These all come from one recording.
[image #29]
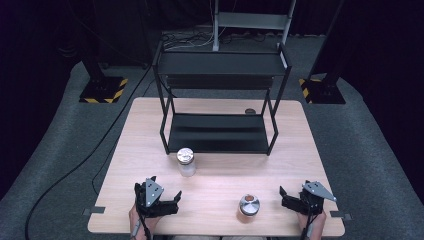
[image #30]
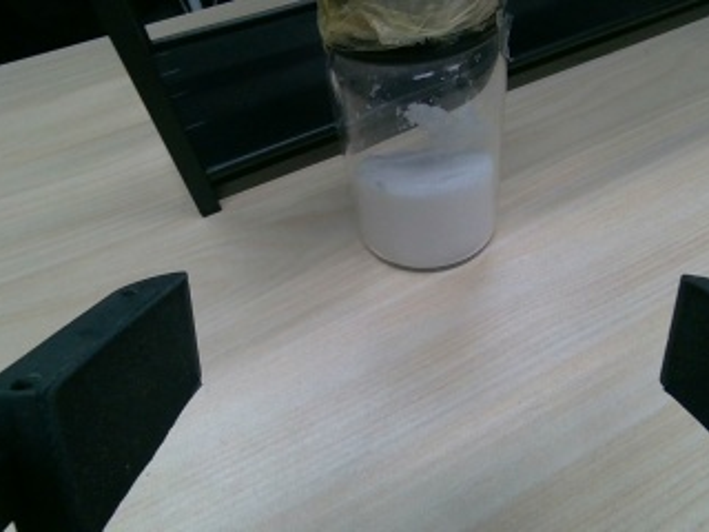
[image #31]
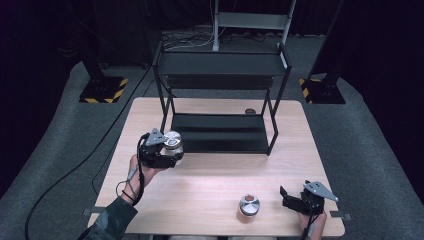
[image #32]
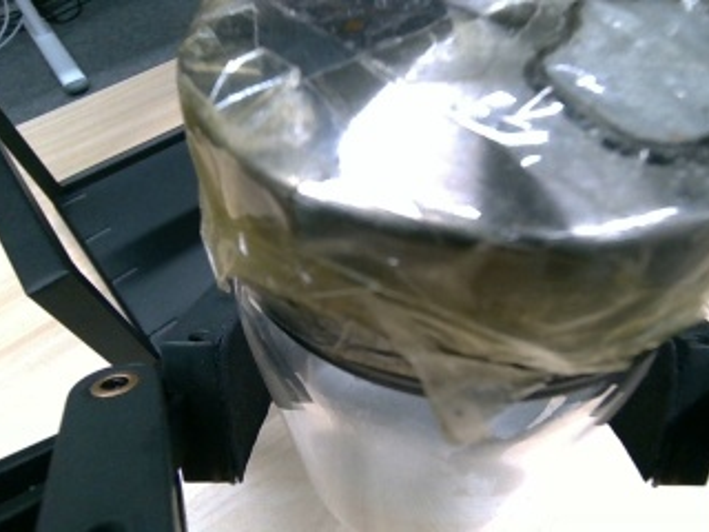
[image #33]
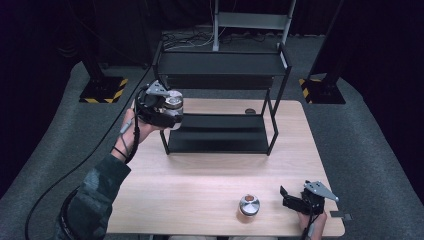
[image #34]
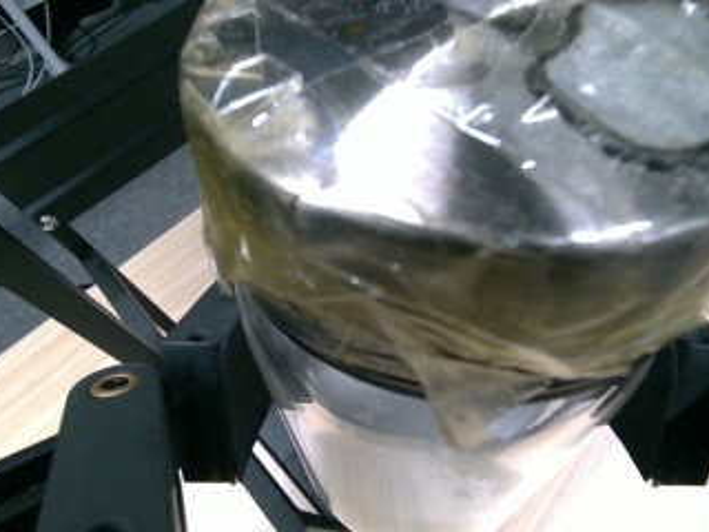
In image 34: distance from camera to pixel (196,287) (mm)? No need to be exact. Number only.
460
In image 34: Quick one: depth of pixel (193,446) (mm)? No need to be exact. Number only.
79
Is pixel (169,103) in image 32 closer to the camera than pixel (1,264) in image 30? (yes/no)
no
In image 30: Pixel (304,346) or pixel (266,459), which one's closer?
pixel (266,459)
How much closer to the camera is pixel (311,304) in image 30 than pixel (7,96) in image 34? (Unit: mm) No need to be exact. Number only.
1511
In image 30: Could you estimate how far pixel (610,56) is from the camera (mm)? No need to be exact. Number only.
400
